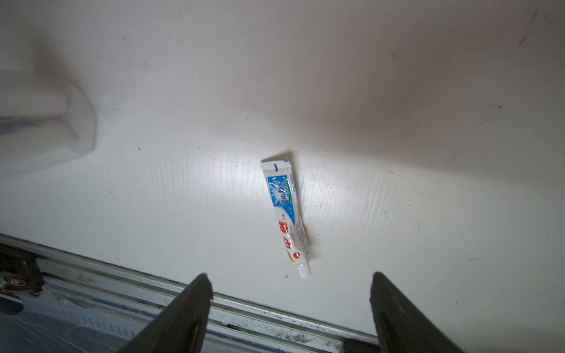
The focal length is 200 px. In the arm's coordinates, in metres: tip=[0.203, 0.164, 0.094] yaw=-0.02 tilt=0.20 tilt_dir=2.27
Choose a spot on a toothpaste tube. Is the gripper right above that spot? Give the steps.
Toothpaste tube: at (277, 171)
Spot straight below the gripper: (301, 199)
Error right in the image: about -0.021 m
Error up in the image: about 0.027 m
Image right, in the arm's axes = (cos(yaw), sin(yaw)) = (cos(-0.02), sin(-0.02)) = (1.000, -0.020)
Image up, in the arm's axes = (-sin(yaw), cos(yaw)) = (0.020, 1.000)
Move = error right * image right + error up * image up = -0.021 * (1.000, -0.020) + 0.027 * (0.020, 1.000) = (-0.020, 0.027) m
New position = tip + move = (0.203, 0.164) + (-0.020, 0.027) = (0.183, 0.191) m
Length of the move = sqrt((-0.020)^2 + 0.027^2) = 0.034 m
Lined up (within 0.02 m)? 0.034 >= 0.02, so no
